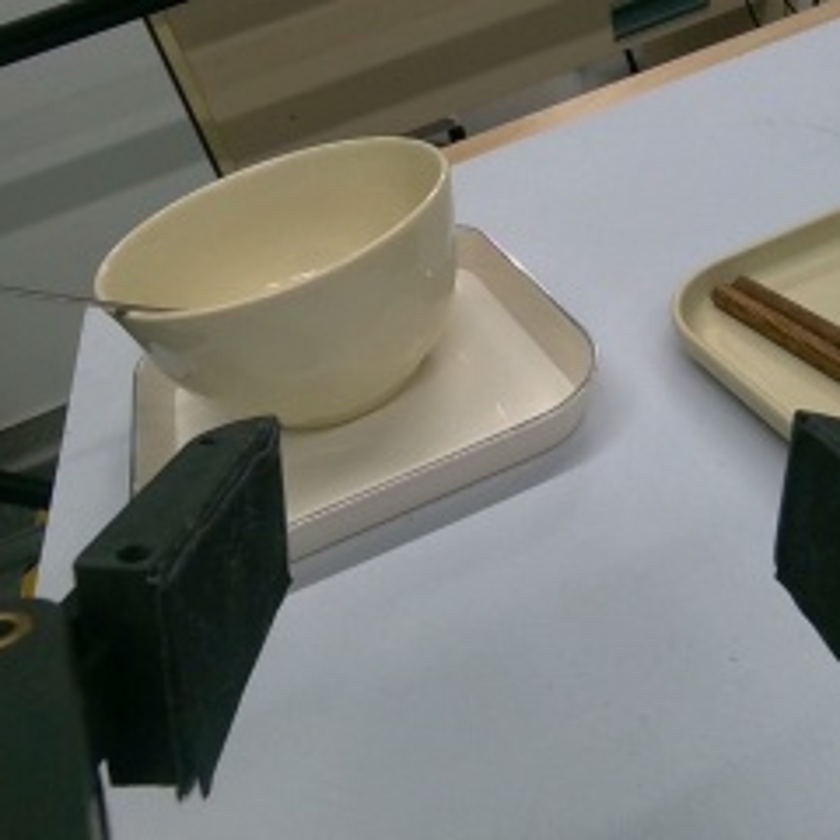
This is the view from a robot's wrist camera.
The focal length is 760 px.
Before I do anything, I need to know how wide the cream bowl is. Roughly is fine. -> 97 mm
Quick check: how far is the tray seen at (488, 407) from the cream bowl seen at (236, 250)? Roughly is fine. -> 123 mm
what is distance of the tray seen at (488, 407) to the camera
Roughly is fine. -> 251 mm
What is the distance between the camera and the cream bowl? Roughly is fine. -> 296 mm
